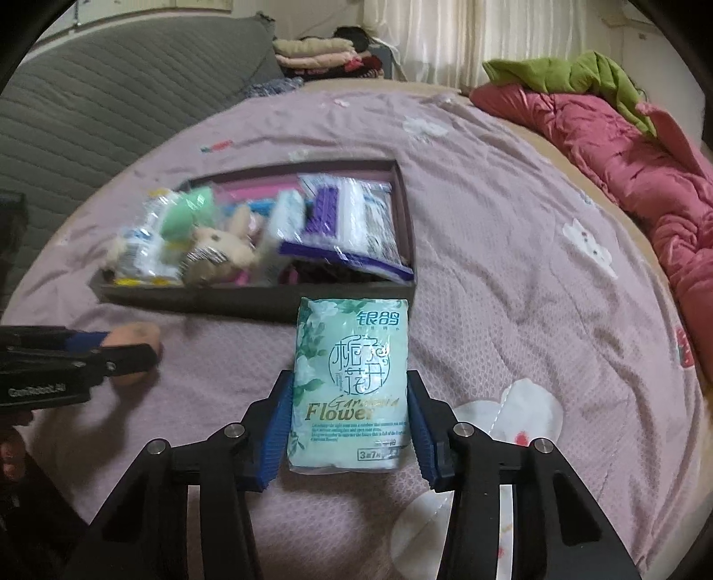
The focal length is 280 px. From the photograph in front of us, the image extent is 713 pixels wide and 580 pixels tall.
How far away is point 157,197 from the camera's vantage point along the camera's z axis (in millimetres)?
209

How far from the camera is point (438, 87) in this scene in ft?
3.547

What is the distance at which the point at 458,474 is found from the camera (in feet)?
0.201

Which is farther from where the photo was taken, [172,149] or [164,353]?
[172,149]

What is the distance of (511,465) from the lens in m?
0.061

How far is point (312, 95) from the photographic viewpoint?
703mm

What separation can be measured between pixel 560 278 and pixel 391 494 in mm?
230

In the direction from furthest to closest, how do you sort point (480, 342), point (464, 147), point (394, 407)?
1. point (464, 147)
2. point (480, 342)
3. point (394, 407)

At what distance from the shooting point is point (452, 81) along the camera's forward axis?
1811 millimetres

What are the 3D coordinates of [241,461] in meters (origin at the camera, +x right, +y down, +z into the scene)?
(-0.031, 0.044, 0.065)

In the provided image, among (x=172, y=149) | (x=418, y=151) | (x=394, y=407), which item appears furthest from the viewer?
(x=172, y=149)

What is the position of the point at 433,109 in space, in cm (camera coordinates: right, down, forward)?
(21.8, -52.5, 57.4)

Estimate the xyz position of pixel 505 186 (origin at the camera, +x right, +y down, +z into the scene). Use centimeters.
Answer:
(20.6, -16.1, 30.3)

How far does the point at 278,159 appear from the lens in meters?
0.381

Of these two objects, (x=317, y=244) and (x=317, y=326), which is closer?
(x=317, y=326)

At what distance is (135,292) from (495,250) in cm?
31.5

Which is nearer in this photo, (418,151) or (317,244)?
(317,244)

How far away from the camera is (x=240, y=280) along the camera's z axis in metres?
0.168

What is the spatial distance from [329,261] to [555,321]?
182mm

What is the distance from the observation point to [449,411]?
8.8 centimetres

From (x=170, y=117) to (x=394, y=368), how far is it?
1.064 metres

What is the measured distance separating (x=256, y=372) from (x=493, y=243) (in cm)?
22.8

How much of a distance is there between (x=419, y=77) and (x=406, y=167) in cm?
255.4
